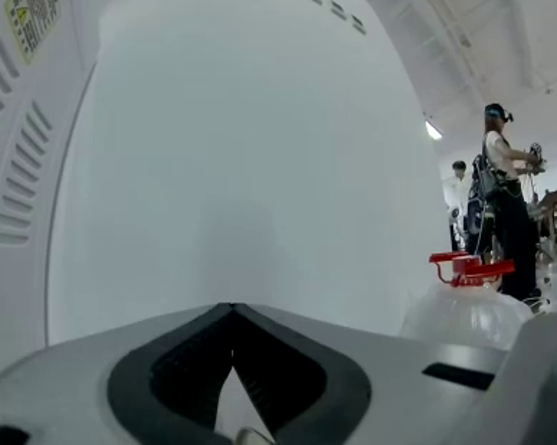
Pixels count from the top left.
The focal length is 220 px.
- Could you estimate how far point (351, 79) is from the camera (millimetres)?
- Roughly 566 mm from the viewpoint.
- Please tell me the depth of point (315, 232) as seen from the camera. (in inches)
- 15.0 in or so.
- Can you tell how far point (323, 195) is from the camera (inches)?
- I'd say 15.9 in.
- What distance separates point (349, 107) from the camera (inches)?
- Looks like 20.4 in.
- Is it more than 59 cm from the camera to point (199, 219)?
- Nope
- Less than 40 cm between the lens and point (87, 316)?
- Yep
